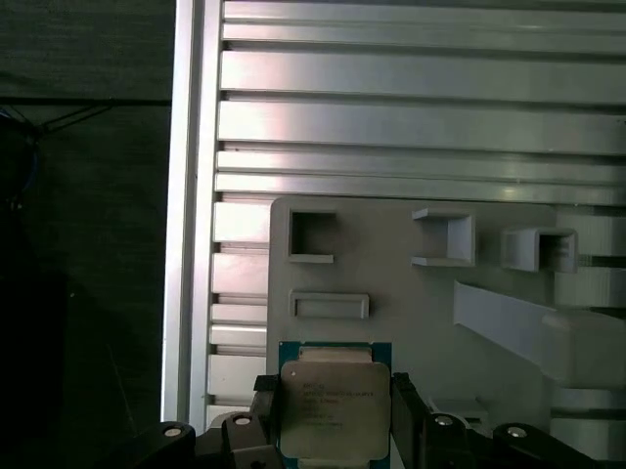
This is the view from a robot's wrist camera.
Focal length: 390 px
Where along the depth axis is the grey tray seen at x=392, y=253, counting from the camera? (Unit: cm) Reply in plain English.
The distance from the camera to the grey tray seen at x=392, y=253 is 29.5 cm.
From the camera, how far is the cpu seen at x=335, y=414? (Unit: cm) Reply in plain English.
The cpu seen at x=335, y=414 is at a depth of 15.0 cm.
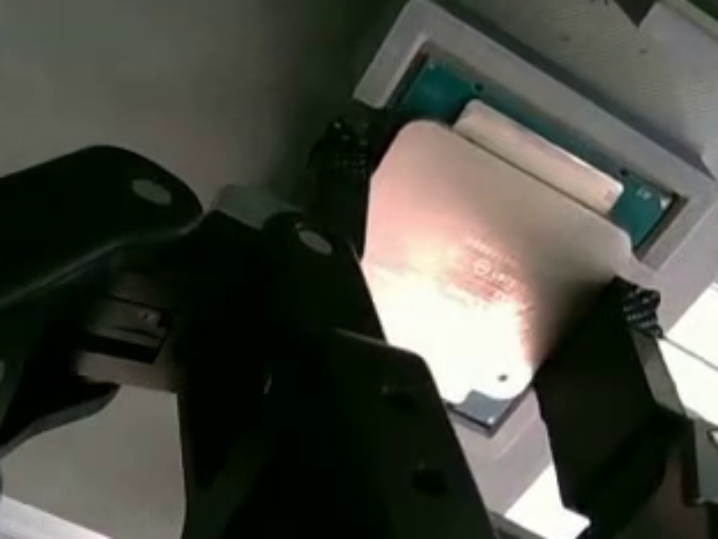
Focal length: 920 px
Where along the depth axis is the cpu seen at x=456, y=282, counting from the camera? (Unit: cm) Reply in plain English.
The distance from the camera to the cpu seen at x=456, y=282 is 14.6 cm.
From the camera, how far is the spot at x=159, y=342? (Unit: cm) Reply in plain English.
The spot at x=159, y=342 is at a depth of 11.2 cm.
